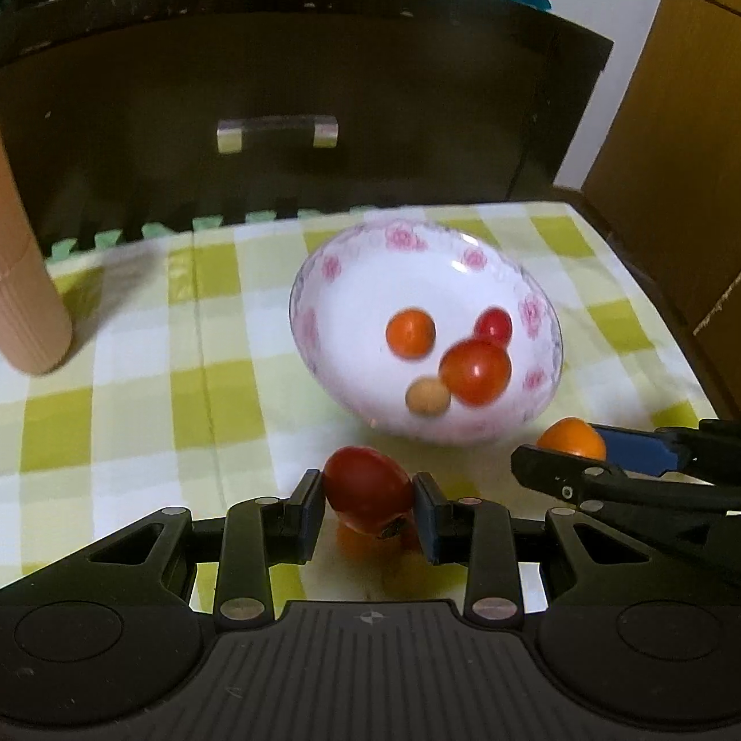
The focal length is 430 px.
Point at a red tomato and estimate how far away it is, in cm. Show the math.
Position in the image: (367, 488)
Opposite edges: (336, 451), (393, 521)
Span in pixels = √((393 - 336)² + (521 - 451)²) = 90 px
Real span ≈ 3.1 cm
Distance = focal length × real span / span in pixels = 430 × 3.1 / 90 = 14.8 cm
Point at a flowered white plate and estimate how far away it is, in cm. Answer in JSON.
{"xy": [379, 269], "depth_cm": 30.4}
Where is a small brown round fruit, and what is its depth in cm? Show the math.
Position in the image: (428, 398)
Opposite edges: (405, 395), (450, 397)
Span in pixels = √((450 - 405)² + (397 - 395)²) = 45 px
Real span ≈ 2.6 cm
Distance = focal length × real span / span in pixels = 430 × 2.6 / 45 = 24.8 cm
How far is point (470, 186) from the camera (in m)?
0.362
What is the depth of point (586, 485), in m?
0.136
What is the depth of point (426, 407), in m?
0.239
